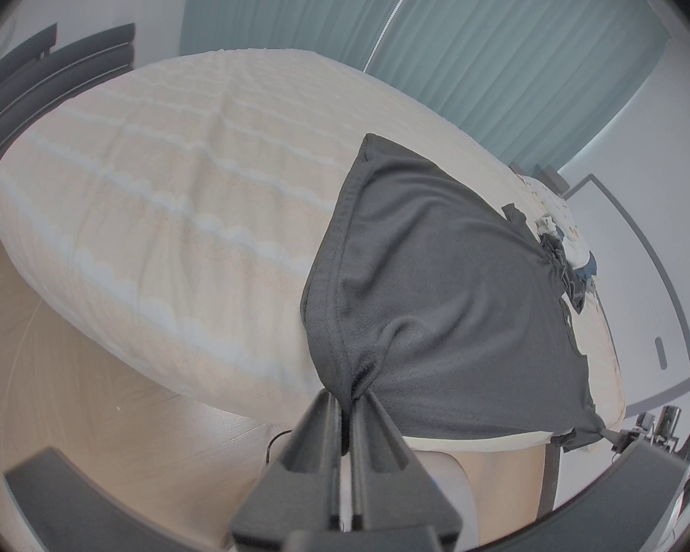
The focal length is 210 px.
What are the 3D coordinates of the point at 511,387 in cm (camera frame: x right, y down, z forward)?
(18.6, 12.3, 18.2)

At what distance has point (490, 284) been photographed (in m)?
0.241

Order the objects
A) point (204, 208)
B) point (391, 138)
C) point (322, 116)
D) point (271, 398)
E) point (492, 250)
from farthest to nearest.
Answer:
point (391, 138) > point (322, 116) > point (492, 250) > point (204, 208) > point (271, 398)

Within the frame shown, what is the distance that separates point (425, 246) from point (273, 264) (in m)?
0.163

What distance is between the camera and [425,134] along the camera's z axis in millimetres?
527

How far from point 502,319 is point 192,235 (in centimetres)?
32.5

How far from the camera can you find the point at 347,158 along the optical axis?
0.876 feet

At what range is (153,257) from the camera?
0.115 metres

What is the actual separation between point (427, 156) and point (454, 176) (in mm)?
75

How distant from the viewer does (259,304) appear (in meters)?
0.133

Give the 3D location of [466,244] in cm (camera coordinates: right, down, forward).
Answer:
(16.4, -4.2, 26.1)

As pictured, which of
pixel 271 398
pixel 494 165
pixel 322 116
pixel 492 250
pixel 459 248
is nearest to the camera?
pixel 271 398

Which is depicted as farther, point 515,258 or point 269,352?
point 515,258

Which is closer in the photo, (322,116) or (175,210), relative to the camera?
(175,210)

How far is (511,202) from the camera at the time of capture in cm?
58.6

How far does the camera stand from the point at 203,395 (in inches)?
5.05

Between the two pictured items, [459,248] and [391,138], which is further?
[391,138]

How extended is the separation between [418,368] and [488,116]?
6.068 feet

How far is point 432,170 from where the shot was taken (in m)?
0.321

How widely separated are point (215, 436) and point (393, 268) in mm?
527

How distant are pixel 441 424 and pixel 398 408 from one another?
49 mm

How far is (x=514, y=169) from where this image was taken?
1320 millimetres

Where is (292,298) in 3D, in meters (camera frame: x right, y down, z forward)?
(-0.036, 0.016, 0.143)
